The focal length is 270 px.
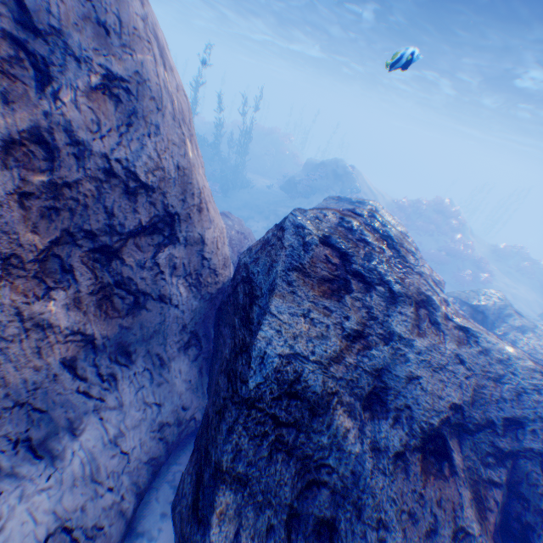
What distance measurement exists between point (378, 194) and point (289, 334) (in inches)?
894

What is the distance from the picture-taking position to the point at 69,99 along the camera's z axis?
3102 millimetres

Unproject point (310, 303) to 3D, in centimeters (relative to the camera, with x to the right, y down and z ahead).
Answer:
(52, 42, 356)

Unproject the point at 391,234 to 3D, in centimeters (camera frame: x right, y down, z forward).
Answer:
(215, -66, 486)

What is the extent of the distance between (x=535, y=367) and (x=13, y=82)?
837 cm

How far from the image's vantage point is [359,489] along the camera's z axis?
119 inches

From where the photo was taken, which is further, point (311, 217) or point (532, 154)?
point (532, 154)

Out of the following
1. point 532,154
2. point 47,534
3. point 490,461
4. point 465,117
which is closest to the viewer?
point 47,534

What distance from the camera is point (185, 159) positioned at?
416 cm

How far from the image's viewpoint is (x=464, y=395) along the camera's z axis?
405 cm

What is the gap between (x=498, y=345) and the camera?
4.86m

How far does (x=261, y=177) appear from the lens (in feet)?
96.7

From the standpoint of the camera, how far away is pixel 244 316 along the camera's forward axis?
3.62m

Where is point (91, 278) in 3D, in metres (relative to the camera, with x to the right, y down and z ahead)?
(-2.39, 0.10, 3.61)

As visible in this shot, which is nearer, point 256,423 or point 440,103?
point 256,423

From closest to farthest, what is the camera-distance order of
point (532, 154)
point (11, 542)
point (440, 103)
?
1. point (11, 542)
2. point (440, 103)
3. point (532, 154)

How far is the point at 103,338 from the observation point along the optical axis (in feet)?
12.7

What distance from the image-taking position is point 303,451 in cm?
299

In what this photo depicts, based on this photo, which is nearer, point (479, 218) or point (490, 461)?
point (490, 461)

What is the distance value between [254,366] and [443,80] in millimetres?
29492

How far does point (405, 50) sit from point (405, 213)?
20365 millimetres

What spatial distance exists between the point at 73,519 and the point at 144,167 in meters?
4.35

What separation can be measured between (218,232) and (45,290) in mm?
2779
